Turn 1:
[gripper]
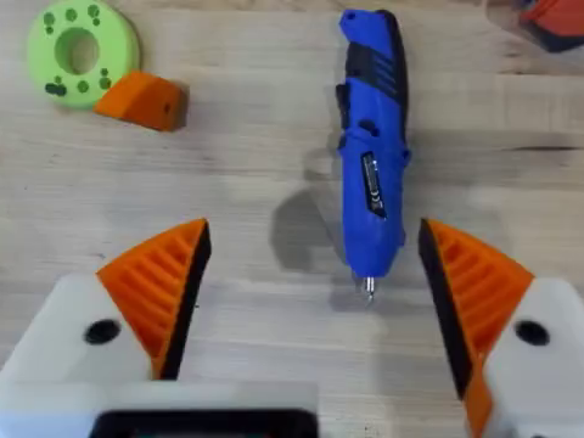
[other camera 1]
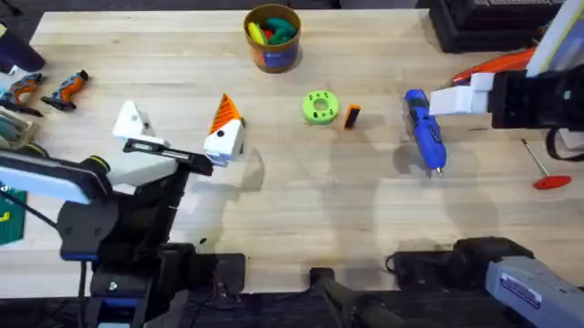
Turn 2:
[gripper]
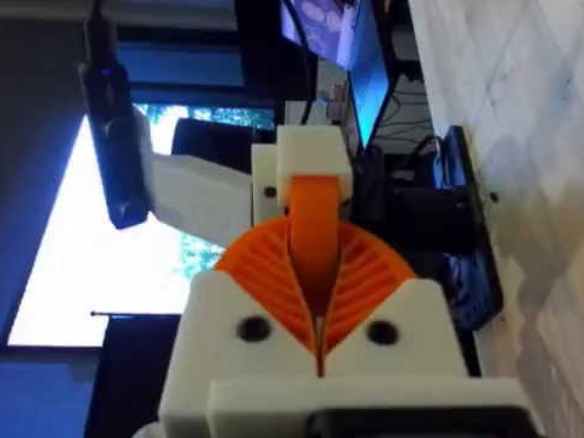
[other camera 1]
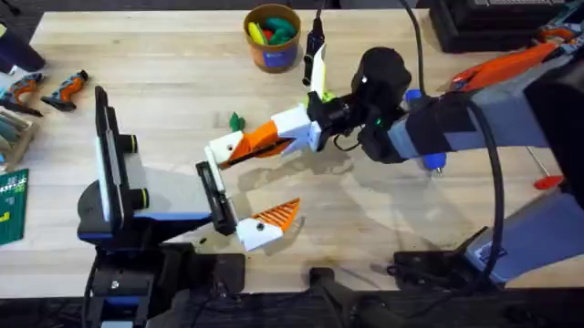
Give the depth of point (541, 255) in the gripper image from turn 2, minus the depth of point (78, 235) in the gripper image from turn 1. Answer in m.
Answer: -0.10 m
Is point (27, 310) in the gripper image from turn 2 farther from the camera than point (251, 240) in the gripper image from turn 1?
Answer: Yes
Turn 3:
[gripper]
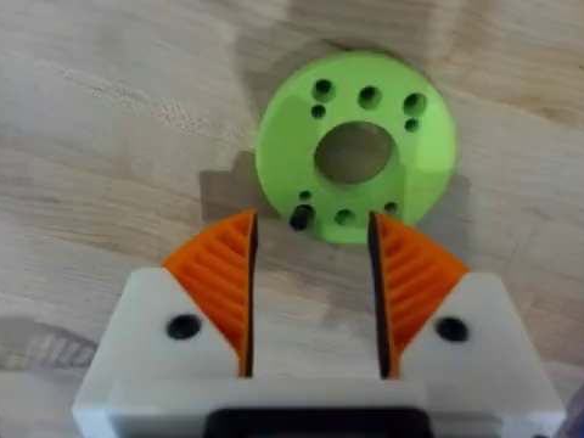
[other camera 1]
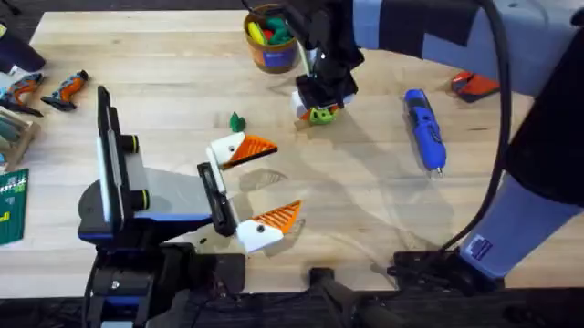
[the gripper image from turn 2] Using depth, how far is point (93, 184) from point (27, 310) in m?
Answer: 0.83 m
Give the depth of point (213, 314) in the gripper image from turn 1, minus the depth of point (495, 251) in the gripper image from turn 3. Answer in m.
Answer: 0.16 m
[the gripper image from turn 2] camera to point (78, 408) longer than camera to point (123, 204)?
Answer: Yes
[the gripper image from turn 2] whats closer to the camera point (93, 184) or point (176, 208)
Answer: Point (176, 208)
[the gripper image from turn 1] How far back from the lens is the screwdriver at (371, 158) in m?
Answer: 0.33 m
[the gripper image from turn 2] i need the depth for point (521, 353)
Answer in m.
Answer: 0.32 m
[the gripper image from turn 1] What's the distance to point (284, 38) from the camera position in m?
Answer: 0.36 m
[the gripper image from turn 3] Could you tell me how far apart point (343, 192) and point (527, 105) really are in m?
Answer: 0.09 m
